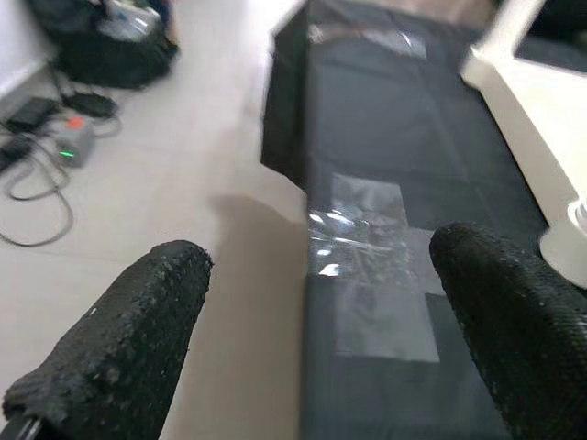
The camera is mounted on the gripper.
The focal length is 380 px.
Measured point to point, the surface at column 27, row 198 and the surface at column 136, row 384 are one hundred thirty centimetres apart.
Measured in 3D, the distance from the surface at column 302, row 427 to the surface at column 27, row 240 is one hundred seven centimetres.
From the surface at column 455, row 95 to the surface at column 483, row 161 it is fifteen centimetres.
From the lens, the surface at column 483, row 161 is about forty-one centimetres away.
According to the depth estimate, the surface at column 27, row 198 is one hundred eleven centimetres from the camera.
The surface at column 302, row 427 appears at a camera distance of twenty-one centimetres.
